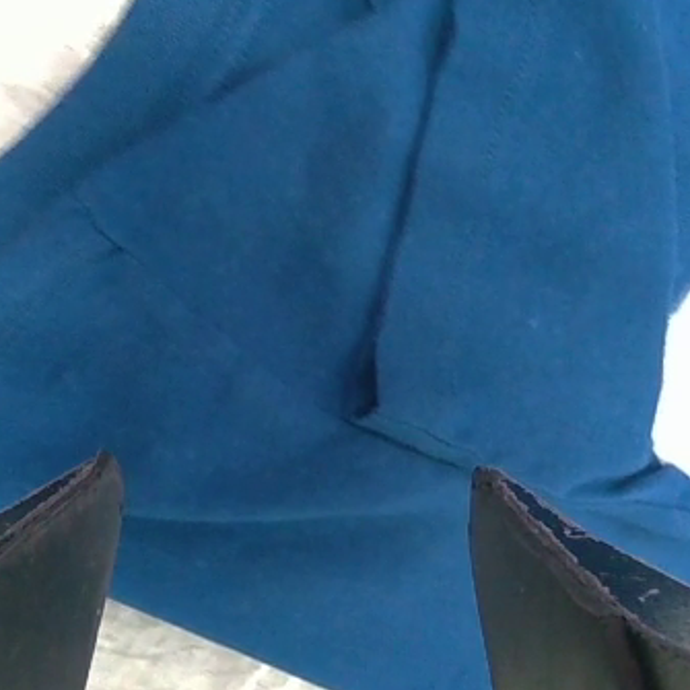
How far past the fingertips, in the pointing direction, is the blue cloth near (x=365, y=217)? Reply in plain English. Answer: Looking down the gripper's axis, the fingertips are behind the blue cloth near (x=365, y=217) by 7.7 centimetres.
Looking at the image, does the blue cloth near (x=365, y=217) sit to the right of the end effector? Answer: yes
